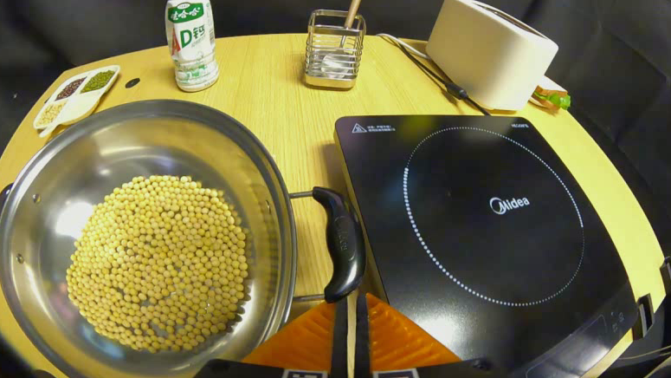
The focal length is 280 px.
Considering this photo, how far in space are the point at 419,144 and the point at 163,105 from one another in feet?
0.756

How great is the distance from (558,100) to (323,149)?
1.495 ft

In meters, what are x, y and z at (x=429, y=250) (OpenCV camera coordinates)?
(0.059, 0.045, 0.165)

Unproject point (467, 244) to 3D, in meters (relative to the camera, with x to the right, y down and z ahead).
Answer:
(0.088, 0.044, 0.169)

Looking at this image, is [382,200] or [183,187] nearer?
[382,200]

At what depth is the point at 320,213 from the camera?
0.762 ft

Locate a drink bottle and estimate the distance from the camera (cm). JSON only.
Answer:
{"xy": [190, 32], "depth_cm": 26.6}

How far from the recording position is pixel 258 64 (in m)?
0.405

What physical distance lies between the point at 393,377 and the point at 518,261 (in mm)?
150

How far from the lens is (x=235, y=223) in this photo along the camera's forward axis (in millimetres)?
208

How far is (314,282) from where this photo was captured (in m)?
0.196

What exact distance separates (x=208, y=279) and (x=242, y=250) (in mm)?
38

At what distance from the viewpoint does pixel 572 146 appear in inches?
14.00

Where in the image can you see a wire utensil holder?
(334, 49)

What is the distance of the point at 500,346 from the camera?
0.123m

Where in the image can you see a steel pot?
[54,201]

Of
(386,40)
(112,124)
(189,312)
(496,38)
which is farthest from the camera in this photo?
(386,40)

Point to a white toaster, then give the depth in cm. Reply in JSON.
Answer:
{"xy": [491, 52], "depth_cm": 30.2}

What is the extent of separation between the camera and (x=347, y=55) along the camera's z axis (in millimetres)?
344

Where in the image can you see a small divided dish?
(75, 97)

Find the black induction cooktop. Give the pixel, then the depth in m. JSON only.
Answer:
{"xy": [487, 218], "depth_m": 0.183}

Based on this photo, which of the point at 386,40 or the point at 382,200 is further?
the point at 386,40

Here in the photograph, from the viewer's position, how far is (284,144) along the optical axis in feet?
0.944
